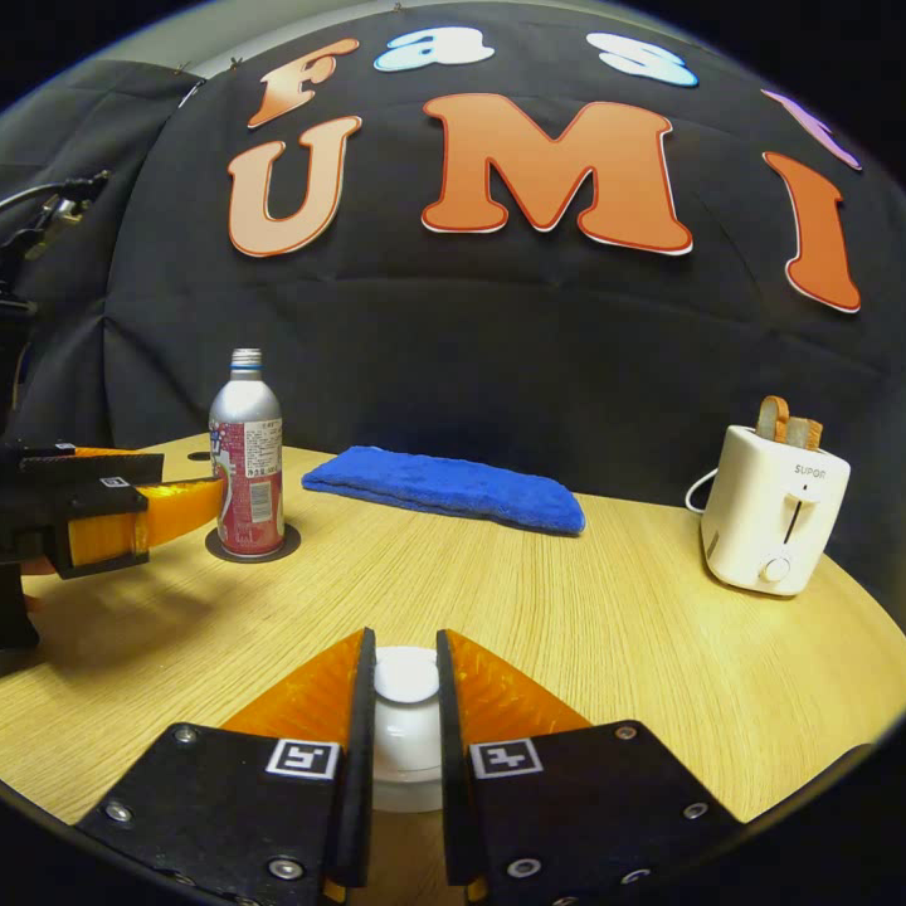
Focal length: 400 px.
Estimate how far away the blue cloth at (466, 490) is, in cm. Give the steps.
Real span ~ 35.6 cm
Endpoints: (321, 465), (581, 510)
Span in the image = sqrt((581 - 321)**2 + (510 - 465)**2) = 264 px
Distance from the camera = focal length * real span / span in the image = 400 * 35.6 / 264 = 53.9 cm
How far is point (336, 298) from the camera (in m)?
0.56
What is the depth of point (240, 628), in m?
0.25
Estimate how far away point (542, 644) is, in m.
0.25
